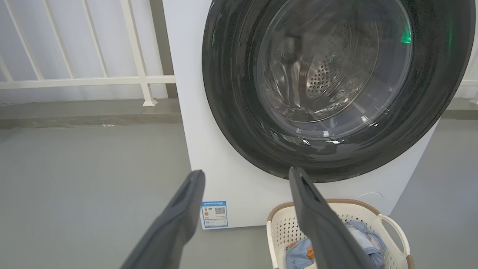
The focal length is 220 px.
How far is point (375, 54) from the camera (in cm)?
41.4
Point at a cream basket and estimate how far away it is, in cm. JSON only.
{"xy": [353, 210], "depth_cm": 54.2}
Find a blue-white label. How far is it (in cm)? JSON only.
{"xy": [214, 207], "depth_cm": 53.9}
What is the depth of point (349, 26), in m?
0.390
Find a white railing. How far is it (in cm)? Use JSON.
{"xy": [142, 79], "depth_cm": 112.2}
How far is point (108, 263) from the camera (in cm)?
51.7
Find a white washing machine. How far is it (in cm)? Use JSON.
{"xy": [320, 66], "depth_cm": 43.7}
